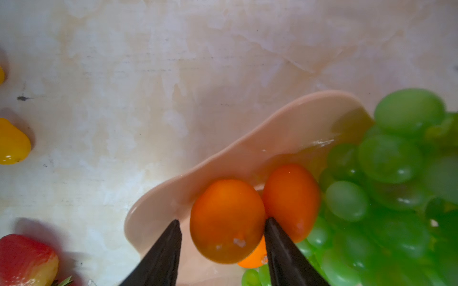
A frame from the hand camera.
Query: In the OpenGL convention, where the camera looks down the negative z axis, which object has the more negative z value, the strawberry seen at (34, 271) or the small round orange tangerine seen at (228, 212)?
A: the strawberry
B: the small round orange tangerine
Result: A
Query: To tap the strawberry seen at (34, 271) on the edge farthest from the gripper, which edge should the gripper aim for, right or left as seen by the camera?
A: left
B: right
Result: A
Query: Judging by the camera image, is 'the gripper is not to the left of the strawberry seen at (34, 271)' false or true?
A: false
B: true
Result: B
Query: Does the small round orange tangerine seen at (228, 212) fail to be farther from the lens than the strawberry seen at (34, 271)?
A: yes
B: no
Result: A
